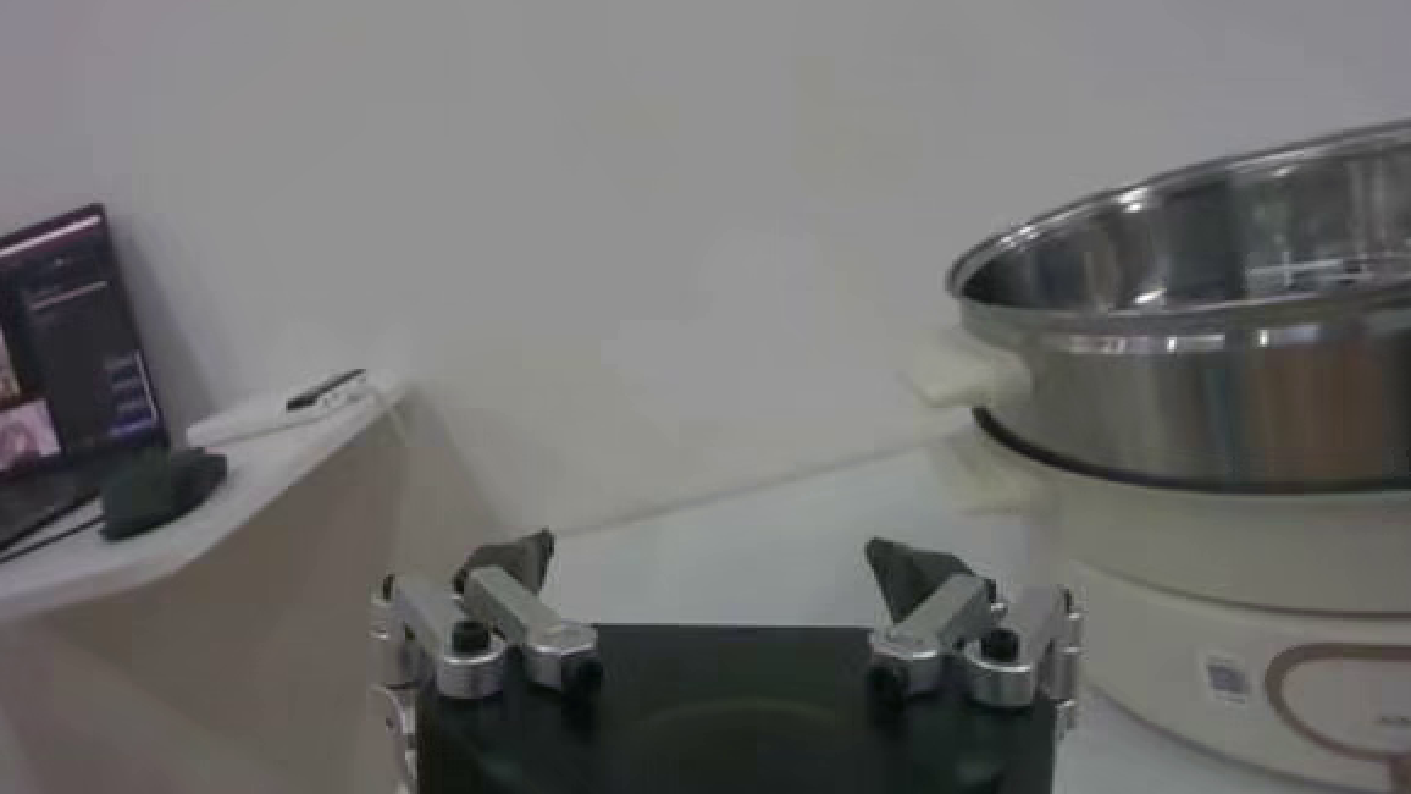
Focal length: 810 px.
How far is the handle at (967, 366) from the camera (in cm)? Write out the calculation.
Physical size: about 5.5 cm
Edges: (911, 366), (1024, 366)
Size in pixels = 1024 - 911 = 113 px
Depth = focal length * physical size / size in pixels = 810 * 5.5 / 113 = 39.4 cm
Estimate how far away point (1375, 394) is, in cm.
26.8
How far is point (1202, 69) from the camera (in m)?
0.651
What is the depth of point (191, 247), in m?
0.798
